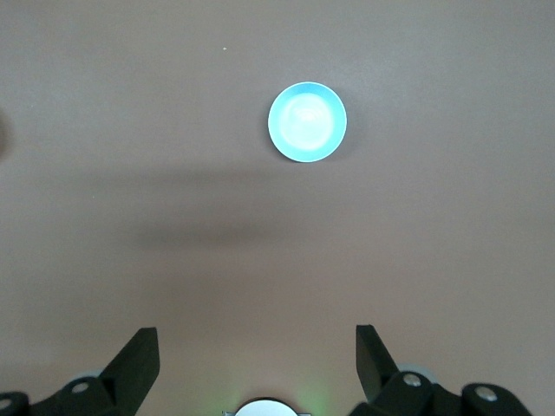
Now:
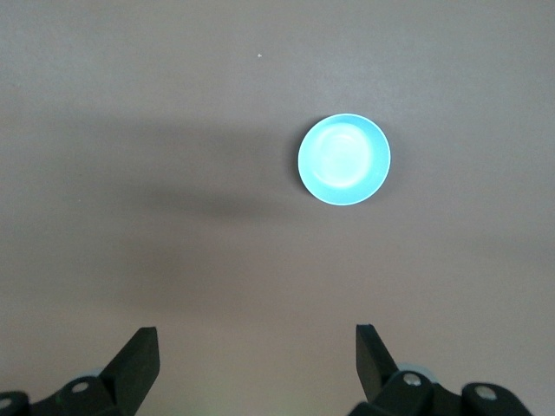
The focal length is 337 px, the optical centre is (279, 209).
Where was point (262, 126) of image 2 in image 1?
[236, 107]
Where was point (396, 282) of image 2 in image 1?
[375, 227]
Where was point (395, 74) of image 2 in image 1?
[340, 44]
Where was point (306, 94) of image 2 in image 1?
[269, 74]
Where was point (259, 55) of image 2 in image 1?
[224, 48]
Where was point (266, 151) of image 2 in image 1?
[243, 127]
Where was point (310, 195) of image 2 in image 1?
[287, 160]
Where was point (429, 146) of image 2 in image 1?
[381, 101]
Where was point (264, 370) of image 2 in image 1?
[273, 326]
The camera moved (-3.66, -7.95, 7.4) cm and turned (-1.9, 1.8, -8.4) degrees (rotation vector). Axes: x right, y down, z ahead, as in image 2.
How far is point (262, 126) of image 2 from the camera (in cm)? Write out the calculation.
Match in image 1: (236, 107)
Lens distortion: small
Corrected for the turn = (236, 107) rotated by (1.9, -1.8, 8.4) degrees = (241, 88)
Parallax in y = 88 − 126 = -38 px
Pixels from centre = 88 − 209 = -121 px
Depth = (focal length × move down − pixels from centre × move ahead) / parallax = (337 × (-7.95) − (-121) × 7.4) / (-38) = (-2679.15 − (-895.4)) / (-38) = -1783.75 / (-38) = 46.9 cm
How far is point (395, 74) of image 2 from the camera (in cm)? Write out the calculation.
Match in image 1: (340, 44)
Lens distortion: small
Corrected for the turn = (340, 44) rotated by (1.9, -1.8, 8.4) degrees = (355, 41)
Parallax in x = 355 − 395 = -40 px
Pixels from centre = 355 − 279 = 76 px
Depth = (focal length × move right − pixels from centre × move ahead) / parallax = (337 × (-3.66) − 76 × 7.4) / (-40) = (-1233.42 − 562.4) / (-40) = -1795.82 / (-40) = 44.9 cm
